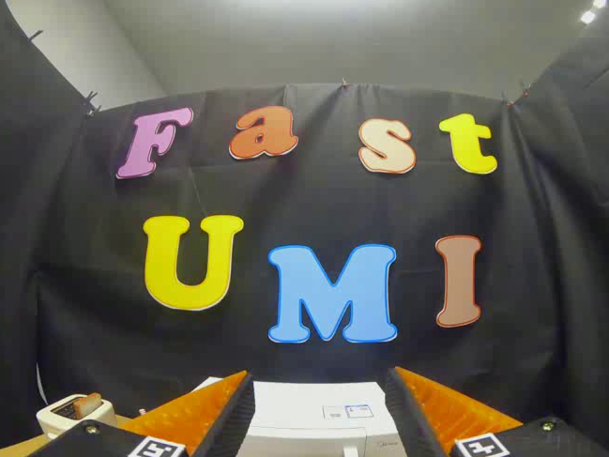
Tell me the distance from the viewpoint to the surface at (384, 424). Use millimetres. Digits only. 366
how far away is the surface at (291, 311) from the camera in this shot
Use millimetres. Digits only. 737
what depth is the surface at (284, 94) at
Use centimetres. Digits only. 101.5
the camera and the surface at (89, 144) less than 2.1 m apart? yes
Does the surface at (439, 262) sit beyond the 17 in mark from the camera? yes
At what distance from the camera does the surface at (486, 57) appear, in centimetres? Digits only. 164.1
